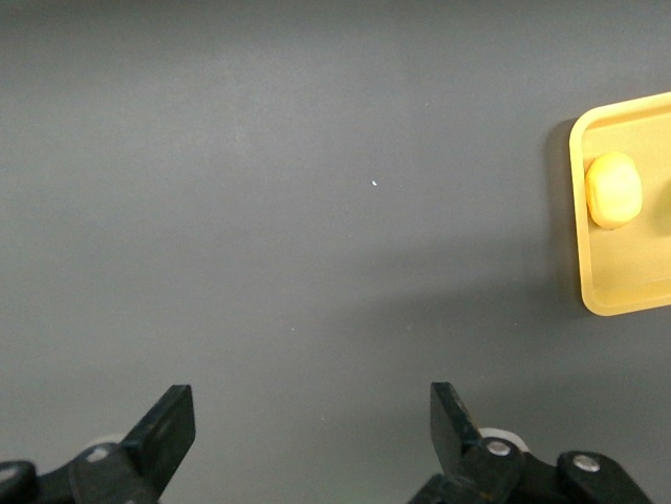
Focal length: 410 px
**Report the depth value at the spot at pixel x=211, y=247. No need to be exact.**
Somewhere near 54 cm.

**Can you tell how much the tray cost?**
No, the photo can't show its price

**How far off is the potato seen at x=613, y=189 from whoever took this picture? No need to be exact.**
I'd estimate 47 cm.

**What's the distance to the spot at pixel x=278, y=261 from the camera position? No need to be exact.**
Close to 54 cm.

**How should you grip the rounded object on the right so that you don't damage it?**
Gently, around its sides

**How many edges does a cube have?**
Twelve edges

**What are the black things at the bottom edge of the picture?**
They look like the fingers of your own gripper.

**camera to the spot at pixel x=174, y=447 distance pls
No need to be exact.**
Maybe 13 cm.

